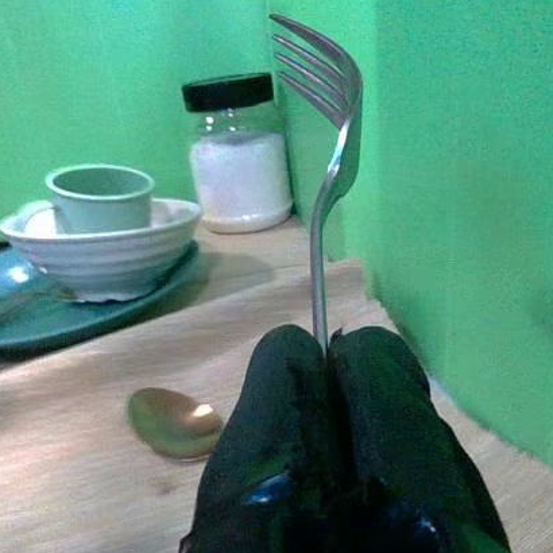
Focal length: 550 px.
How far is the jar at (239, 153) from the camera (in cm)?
56.1
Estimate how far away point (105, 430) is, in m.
0.283
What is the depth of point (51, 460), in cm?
26.8
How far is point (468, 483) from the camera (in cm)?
6.3
